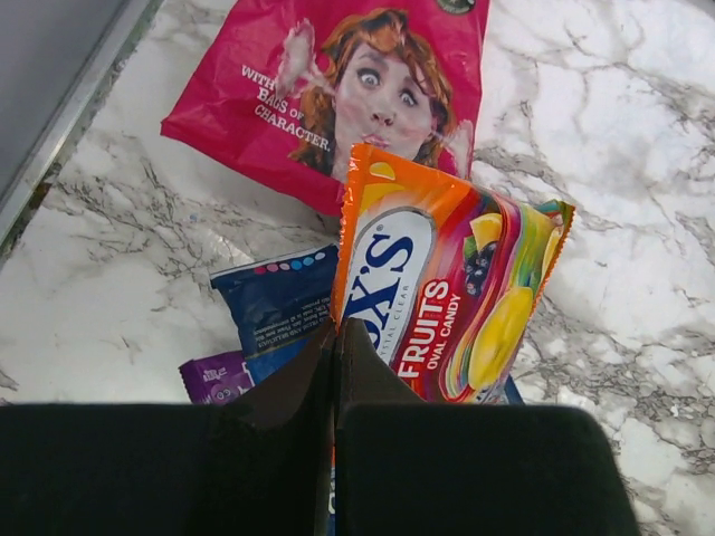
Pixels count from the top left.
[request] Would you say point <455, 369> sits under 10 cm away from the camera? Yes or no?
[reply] no
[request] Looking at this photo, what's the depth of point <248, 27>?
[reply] Roughly 19.6 cm from the viewpoint.
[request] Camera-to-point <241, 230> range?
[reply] 28.0 cm or so.
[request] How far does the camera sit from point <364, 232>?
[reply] Its depth is about 14.3 cm.
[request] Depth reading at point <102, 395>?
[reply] Close to 26.2 cm.
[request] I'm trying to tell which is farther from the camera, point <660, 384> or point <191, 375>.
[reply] Point <660, 384> is more distant.
